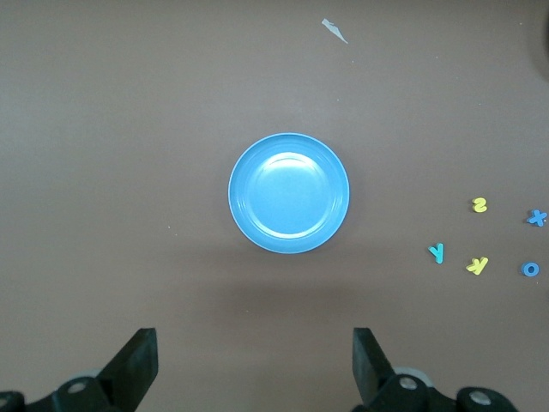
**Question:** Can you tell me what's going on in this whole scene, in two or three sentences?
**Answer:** A shiny blue plate sits empty on a plain grey-brown surface, with five small yellow, blue and teal letters scattered to its right. A small pale scrap lies near the top. Two dark gripper fingers reach in from the bottom edge.

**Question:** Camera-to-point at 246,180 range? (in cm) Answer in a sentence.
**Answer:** Looking through the camera, the point at 246,180 is about 55.6 centimeters away.

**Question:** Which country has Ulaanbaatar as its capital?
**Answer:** Mongolia

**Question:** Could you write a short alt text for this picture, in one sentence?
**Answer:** An empty blue plate on a grey-brown surface with a few colourful letters to its right.

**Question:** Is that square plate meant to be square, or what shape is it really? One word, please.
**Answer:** Round

